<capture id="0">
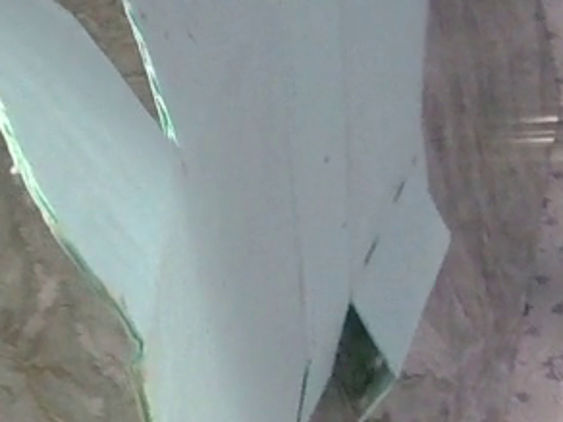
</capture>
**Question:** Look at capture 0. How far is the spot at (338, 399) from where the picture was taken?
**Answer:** ~33.1 centimetres.

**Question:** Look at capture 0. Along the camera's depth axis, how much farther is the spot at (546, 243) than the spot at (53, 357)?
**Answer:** ~58.7 centimetres.

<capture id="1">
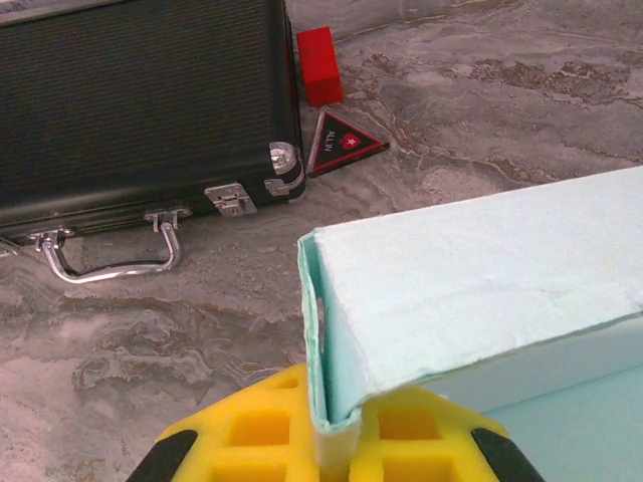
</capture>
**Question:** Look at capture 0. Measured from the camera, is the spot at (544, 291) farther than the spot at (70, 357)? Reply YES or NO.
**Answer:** YES.

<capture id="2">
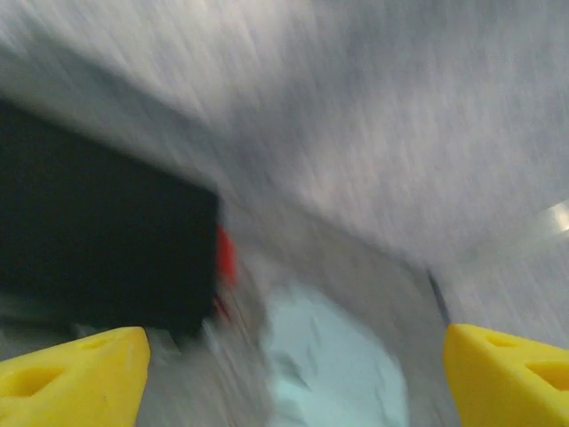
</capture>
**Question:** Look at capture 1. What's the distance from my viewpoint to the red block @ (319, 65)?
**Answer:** ~32.4 centimetres.

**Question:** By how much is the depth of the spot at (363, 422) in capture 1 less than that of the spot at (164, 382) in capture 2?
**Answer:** 29.3 centimetres.

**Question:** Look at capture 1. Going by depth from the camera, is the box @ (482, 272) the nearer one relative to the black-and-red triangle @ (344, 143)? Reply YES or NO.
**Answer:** YES.

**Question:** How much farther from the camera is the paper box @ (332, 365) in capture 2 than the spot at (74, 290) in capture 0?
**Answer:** 33.9 centimetres.

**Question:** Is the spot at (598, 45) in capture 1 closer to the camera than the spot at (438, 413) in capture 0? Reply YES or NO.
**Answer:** YES.

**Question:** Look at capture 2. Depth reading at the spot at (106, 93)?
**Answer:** ~50.7 centimetres.

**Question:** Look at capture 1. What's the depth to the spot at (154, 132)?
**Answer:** ~27.2 centimetres.

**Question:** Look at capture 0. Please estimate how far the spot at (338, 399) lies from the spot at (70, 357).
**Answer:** ~17.0 centimetres.

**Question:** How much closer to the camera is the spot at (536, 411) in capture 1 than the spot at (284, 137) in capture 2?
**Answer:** 42.7 centimetres.

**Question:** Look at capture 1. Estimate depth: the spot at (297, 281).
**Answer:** ~28.5 centimetres.

